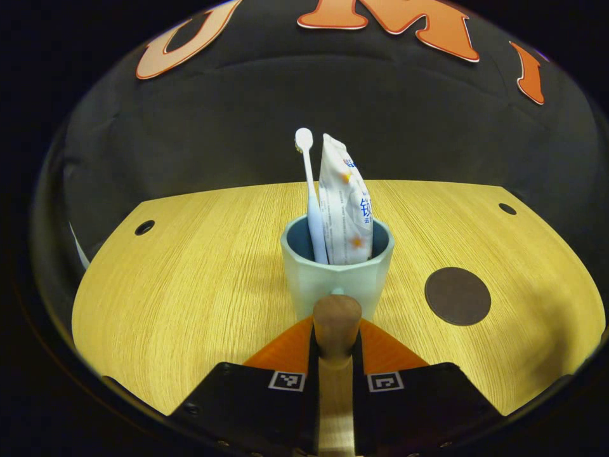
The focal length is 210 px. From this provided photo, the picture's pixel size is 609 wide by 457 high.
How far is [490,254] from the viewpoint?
211mm

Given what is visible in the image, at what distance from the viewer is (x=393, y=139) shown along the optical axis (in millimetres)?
376

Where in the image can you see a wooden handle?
(337, 320)

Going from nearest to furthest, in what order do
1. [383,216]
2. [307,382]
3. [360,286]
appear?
1. [307,382]
2. [360,286]
3. [383,216]

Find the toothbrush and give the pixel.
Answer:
[310, 190]

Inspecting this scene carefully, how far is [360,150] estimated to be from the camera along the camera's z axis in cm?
40.4

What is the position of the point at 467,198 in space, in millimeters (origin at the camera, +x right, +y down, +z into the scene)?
(377, -86, 358)

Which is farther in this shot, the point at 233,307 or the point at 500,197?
the point at 500,197

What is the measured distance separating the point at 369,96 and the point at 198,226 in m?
0.426

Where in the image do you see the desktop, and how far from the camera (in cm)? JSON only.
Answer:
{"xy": [183, 285], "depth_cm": 22.2}

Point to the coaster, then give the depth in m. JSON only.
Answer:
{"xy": [457, 295], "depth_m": 0.173}

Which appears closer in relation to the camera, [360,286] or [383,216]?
[360,286]

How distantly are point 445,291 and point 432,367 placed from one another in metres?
0.163

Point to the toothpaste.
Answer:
[345, 203]

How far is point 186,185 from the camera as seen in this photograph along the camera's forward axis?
0.467 metres

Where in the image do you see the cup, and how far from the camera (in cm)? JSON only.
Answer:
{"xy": [336, 277], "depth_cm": 11.7}

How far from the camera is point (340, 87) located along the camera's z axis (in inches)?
11.68

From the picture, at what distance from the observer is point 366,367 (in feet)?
0.236

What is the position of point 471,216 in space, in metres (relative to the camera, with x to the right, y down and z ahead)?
(0.323, -0.031, 0.298)

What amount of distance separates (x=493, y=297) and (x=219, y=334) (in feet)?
1.049

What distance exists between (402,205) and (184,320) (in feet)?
1.301

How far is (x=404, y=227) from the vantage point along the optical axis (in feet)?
0.940

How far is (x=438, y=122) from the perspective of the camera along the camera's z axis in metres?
0.327
